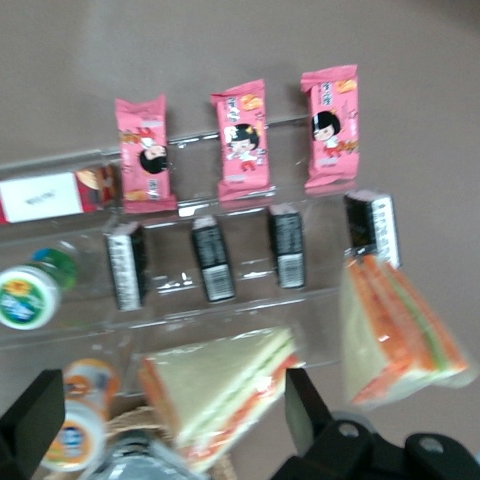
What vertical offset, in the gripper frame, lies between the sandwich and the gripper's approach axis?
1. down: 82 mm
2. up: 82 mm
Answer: 1. down: 82 mm
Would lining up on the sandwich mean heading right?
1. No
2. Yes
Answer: 2. Yes
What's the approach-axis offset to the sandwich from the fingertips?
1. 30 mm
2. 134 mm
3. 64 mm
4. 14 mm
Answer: 2. 134 mm
